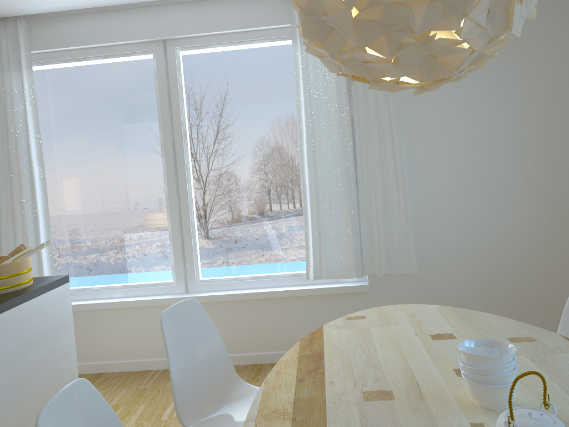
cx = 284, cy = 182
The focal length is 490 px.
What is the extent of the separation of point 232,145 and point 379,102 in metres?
1.13

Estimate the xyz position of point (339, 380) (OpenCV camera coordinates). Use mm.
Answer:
(177, 638, 1590)

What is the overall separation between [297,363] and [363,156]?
199 cm

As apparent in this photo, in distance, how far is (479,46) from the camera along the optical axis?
1.10 metres

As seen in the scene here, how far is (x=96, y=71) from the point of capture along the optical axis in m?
3.76

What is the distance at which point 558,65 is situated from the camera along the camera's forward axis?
3.45 m

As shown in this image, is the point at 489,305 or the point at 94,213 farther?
the point at 94,213

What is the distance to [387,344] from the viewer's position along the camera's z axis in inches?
73.3

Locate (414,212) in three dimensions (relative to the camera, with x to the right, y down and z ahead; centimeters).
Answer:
(94, 21, 354)

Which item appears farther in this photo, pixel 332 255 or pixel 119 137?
pixel 119 137

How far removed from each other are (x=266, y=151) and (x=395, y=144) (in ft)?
3.12

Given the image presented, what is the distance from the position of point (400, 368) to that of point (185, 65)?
281 cm

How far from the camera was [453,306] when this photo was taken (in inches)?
140

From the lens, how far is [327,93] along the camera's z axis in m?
3.49

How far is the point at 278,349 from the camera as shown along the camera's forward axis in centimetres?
364

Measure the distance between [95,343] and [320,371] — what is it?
8.71 ft

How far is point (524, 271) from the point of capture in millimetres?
3505

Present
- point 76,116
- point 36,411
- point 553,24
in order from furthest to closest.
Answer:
1. point 76,116
2. point 553,24
3. point 36,411

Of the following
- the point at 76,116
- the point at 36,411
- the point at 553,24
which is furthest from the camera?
the point at 76,116

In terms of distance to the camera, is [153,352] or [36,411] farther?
[153,352]

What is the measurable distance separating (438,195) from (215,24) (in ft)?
6.70

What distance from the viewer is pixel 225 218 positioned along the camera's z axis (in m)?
3.73

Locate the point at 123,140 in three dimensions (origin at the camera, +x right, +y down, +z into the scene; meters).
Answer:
(-1.24, -0.32, 3.77)
